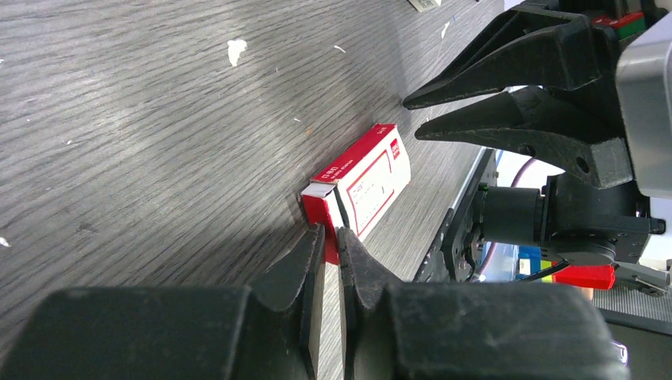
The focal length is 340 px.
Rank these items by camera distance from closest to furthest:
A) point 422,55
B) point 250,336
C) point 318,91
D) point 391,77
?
point 250,336, point 318,91, point 391,77, point 422,55

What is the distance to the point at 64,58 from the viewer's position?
0.08 meters

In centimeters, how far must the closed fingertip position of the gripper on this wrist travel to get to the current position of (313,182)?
2.4

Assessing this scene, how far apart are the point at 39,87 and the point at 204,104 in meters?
0.04

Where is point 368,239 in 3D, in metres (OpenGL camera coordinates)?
(0.019, -0.028, -0.201)

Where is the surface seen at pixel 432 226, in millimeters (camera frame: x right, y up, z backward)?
(82, -29, -292)

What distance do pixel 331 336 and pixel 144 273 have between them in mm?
108

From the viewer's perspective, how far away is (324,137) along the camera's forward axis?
0.16 m

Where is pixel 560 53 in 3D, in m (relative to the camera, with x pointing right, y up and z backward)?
(0.080, 0.049, -0.120)

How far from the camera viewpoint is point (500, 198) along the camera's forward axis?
36.1 cm

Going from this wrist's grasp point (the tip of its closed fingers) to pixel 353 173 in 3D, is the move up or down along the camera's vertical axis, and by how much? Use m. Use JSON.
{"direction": "up", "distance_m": 0.026}

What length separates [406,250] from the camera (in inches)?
9.82

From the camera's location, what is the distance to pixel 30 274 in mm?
75

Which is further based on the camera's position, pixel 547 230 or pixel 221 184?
pixel 547 230

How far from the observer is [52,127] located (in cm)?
7.7

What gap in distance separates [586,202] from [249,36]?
0.32 m

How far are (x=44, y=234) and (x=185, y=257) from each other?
3.7 centimetres

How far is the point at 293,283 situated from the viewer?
83 mm

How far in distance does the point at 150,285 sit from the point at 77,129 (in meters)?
0.05

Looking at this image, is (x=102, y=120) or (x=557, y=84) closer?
(x=102, y=120)

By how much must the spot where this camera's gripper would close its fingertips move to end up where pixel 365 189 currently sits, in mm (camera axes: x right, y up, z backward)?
(16, 19, -12)

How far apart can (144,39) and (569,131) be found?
0.16 meters

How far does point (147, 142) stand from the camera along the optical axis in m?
0.09

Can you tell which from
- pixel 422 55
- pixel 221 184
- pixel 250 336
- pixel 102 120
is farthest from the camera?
pixel 422 55

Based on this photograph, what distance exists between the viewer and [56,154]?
0.08m

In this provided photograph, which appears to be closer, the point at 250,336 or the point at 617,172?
the point at 250,336

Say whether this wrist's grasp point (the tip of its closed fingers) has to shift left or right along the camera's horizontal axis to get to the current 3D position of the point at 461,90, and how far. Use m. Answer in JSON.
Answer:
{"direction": "right", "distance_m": 0.069}
